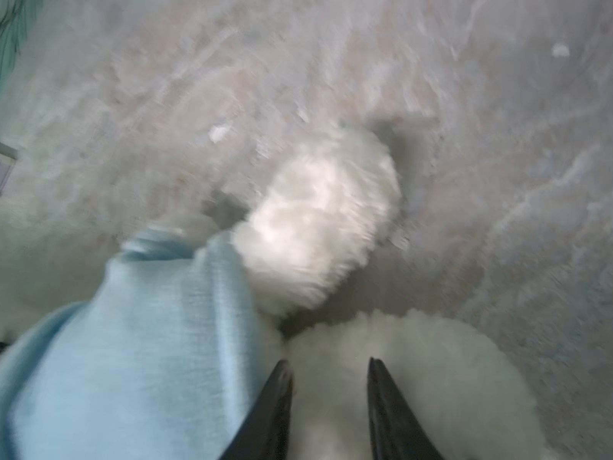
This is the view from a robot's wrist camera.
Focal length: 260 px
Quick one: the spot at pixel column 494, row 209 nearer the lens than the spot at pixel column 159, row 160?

yes

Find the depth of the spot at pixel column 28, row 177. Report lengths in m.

0.383 m

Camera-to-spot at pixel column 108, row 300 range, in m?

0.122 m

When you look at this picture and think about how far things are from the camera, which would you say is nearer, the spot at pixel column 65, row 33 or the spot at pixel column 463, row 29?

the spot at pixel column 463, row 29

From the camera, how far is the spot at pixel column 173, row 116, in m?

0.277 m

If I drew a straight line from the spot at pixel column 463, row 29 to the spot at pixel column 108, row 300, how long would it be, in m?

0.250 m

